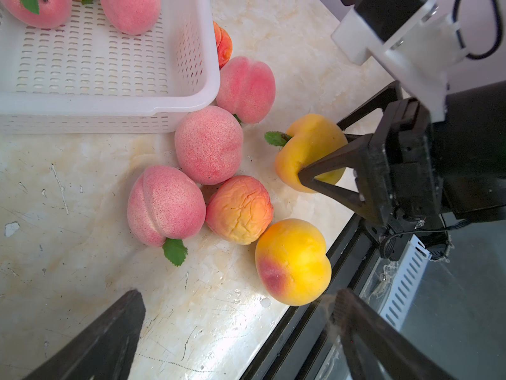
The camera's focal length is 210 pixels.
Comparing the wrinkled orange peach at (x=222, y=38) with the wrinkled orange-red peach at (x=239, y=207), which one lies farther from the fingertips of the gripper? The wrinkled orange peach
Locate the wrinkled orange peach at (x=222, y=38) first; is the white basket at (x=79, y=77) on its left or right side in the image? Left
Say whether the white basket at (x=79, y=77) appears up or down from the wrinkled orange-red peach at (x=239, y=207) in the image. Up
Does the gripper overshoot the white basket at (x=79, y=77) with its fingertips when it advances 7 inches in its pointing direction? True or false? False
